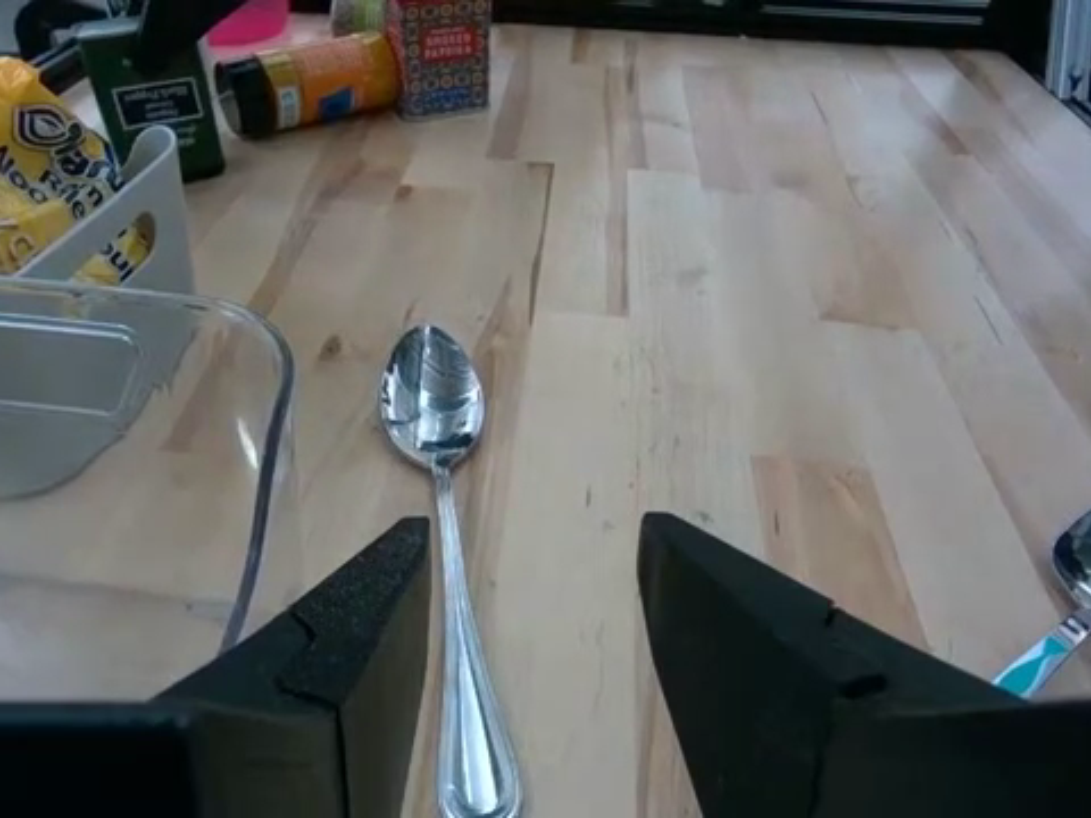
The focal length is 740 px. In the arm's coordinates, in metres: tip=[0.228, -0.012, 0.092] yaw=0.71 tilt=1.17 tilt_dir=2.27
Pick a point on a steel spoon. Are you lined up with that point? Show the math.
Steel spoon: pixel (437, 432)
Where the gripper would land if lowered straight down: (506, 808)
Gap right in the picture ≈ -0.021 m
Gap up in the picture ≈ 0.122 m
Picture right, in the arm's axes = (cos(yaw), sin(yaw)) = (cos(0.71), sin(0.71)) = (0.758, 0.652)
Picture up, in the arm's axes = (-sin(yaw), cos(yaw)) = (-0.652, 0.758)
Move = gap right × picture right + gap up × picture up = -0.021 × (0.758, 0.652) + 0.122 × (-0.652, 0.758) = (-0.095, 0.079) m
Target = tip + move = (0.228, -0.012) + (-0.095, 0.079) = (0.133, 0.067) m
Distance to move = √((-0.095)² + 0.079²) = 0.124 m
Lined up (within 0.02 m)? 0.124 ≥ 0.02, so no
